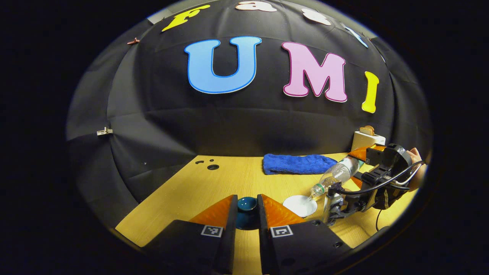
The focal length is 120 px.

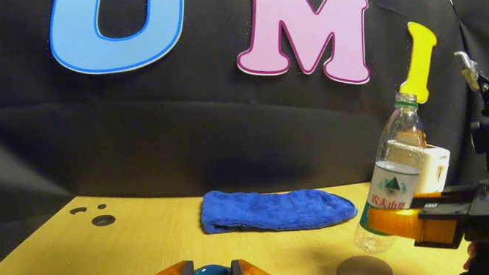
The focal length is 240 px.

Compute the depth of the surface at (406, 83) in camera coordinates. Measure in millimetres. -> Approx. 566 mm
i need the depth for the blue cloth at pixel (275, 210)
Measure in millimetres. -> Approx. 494 mm
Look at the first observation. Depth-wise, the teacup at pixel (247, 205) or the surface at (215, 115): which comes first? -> The teacup at pixel (247, 205)
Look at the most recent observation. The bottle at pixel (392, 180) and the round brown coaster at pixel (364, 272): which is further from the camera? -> The round brown coaster
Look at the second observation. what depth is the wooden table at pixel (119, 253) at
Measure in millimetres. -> Approx. 317 mm
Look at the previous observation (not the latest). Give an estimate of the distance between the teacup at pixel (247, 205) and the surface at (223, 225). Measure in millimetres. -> Approx. 49 mm
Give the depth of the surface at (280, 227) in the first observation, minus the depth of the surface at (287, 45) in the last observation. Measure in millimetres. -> -407 mm
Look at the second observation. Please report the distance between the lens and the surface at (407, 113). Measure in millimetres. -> Approx. 218 mm
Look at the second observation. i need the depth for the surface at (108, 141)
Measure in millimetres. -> Approx. 460 mm
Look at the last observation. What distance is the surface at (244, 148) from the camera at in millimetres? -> Approx. 538 mm
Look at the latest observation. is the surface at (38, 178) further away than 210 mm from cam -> Yes
